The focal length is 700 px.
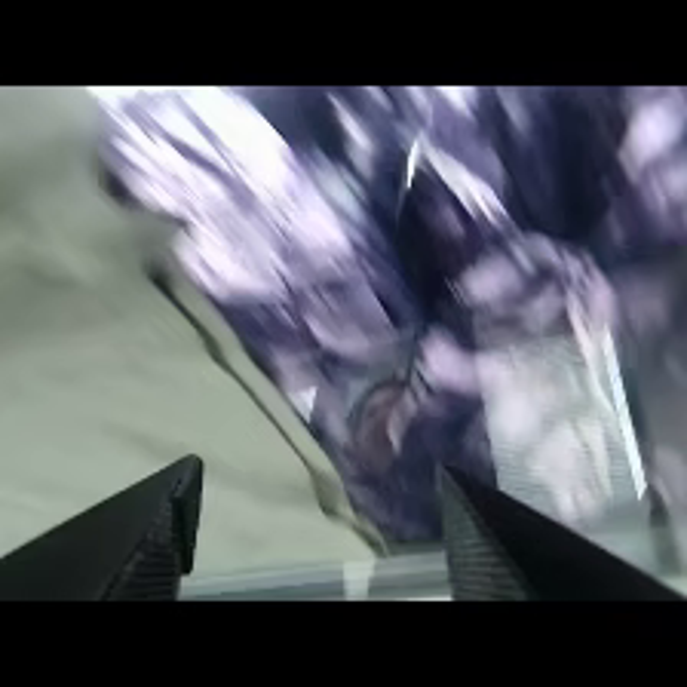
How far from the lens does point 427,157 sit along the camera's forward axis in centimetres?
20.8

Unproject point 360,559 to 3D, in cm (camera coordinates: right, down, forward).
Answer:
(3.2, 9.2, 36.4)

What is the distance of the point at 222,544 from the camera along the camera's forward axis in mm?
371

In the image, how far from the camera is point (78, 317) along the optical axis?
26.8cm

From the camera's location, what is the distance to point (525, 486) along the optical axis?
30.8 centimetres

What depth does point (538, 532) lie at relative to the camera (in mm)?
122

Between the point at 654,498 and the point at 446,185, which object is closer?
the point at 446,185

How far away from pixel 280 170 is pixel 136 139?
0.147 ft

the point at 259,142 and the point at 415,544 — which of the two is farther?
the point at 415,544

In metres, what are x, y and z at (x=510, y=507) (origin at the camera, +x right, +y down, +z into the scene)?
(0.041, 0.024, 0.135)

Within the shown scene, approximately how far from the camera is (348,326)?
10.08 inches

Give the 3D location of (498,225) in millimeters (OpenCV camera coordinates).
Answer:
(62, -49, 221)

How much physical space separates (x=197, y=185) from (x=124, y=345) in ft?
0.26

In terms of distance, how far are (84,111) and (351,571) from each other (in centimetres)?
26.1

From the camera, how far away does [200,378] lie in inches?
11.17

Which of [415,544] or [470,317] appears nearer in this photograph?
[470,317]

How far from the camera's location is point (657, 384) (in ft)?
0.85

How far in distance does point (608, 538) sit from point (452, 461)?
0.299ft

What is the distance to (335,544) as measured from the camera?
0.36 metres

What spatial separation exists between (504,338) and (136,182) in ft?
0.45

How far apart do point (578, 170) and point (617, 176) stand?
12mm
